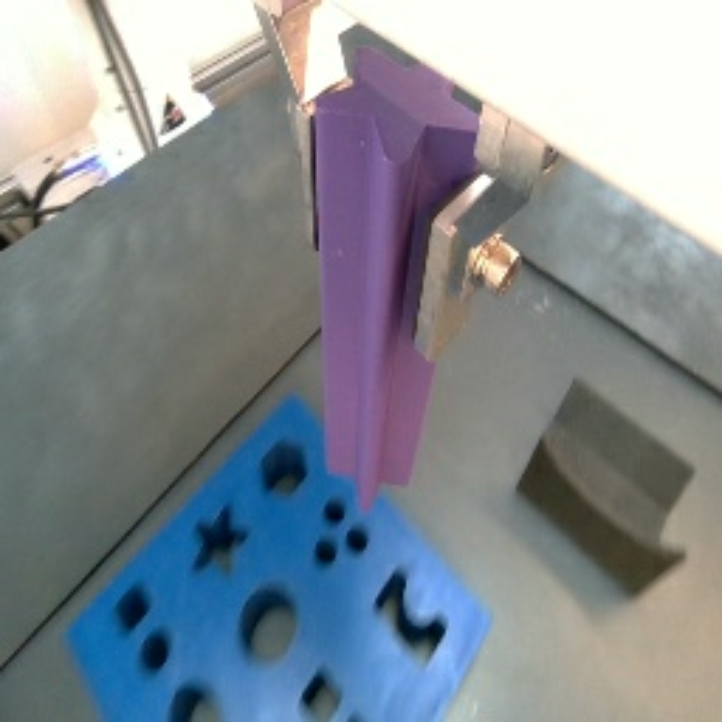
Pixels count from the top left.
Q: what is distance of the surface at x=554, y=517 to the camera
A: 413mm
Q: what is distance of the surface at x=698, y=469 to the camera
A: 443mm
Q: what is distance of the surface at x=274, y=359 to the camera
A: 490mm
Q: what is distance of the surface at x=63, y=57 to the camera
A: 716mm
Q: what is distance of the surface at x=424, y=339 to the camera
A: 143mm
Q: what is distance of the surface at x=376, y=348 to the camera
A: 166mm
